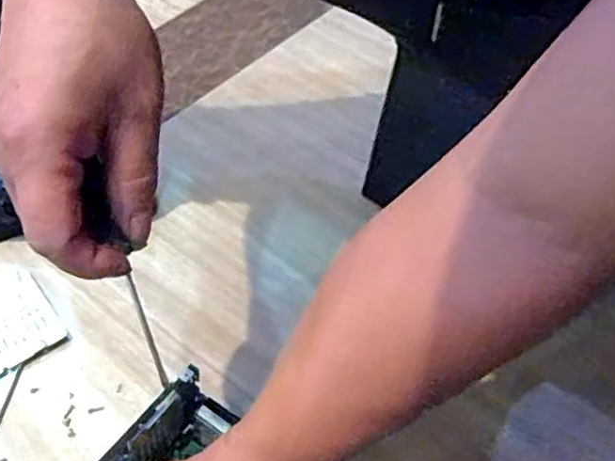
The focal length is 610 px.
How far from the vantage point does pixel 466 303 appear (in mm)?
280

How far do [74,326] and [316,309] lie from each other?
12.16 inches

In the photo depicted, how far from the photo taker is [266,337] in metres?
0.571

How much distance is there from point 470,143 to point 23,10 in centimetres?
19.2

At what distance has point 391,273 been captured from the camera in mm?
301

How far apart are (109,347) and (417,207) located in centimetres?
35.1

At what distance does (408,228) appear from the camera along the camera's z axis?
30.2 centimetres

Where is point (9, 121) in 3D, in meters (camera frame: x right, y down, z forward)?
(-0.112, -0.041, 0.223)

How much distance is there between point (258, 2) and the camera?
0.925m

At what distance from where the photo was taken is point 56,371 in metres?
0.516

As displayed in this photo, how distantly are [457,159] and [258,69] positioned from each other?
60.1cm

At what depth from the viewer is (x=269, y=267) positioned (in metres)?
0.617

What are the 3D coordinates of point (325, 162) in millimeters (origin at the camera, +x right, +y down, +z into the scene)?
(16, -73, 708)

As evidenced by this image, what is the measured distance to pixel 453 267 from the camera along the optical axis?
0.278 m

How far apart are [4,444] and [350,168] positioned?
0.447m

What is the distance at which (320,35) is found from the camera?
0.881 metres

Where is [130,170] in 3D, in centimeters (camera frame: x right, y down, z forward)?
(-7.5, -2.5, 25.4)

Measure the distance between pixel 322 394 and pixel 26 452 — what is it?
0.992 feet
